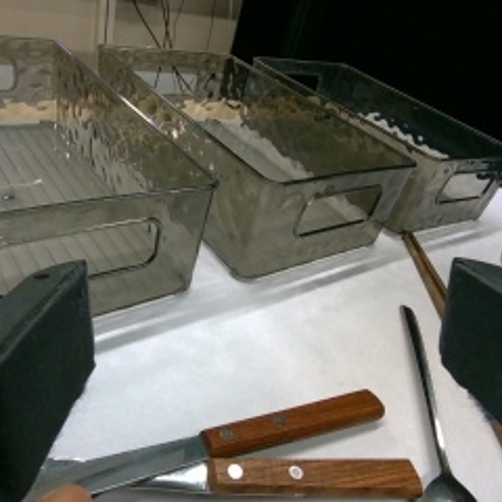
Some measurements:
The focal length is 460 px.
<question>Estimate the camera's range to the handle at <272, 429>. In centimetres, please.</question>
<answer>approx. 20.4 centimeters</answer>
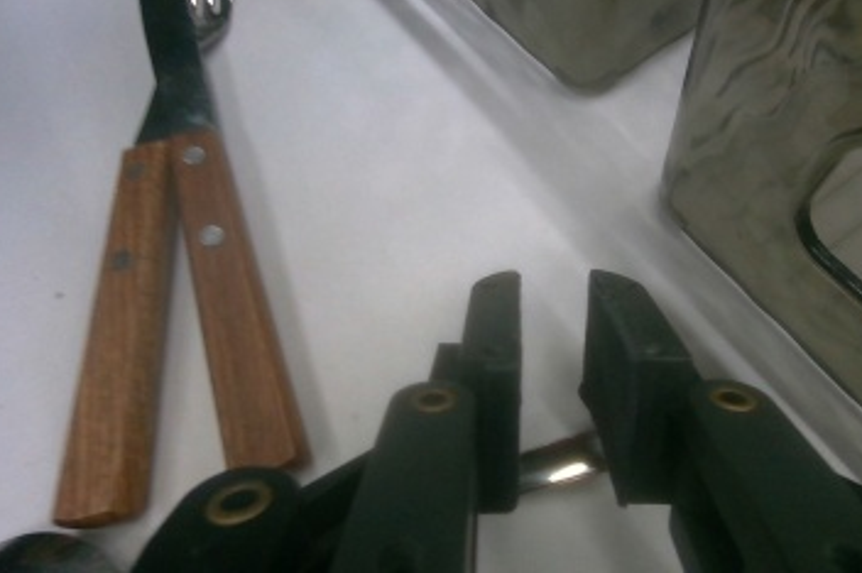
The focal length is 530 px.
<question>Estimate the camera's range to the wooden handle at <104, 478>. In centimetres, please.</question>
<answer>approx. 11.3 centimeters</answer>
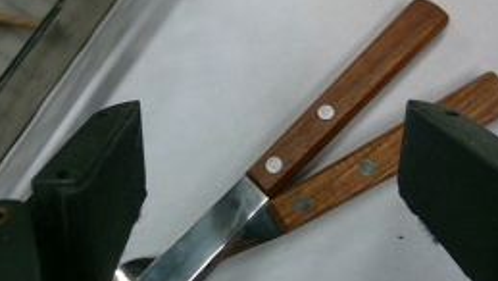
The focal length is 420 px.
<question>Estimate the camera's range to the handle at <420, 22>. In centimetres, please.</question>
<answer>approx. 15.9 centimeters</answer>
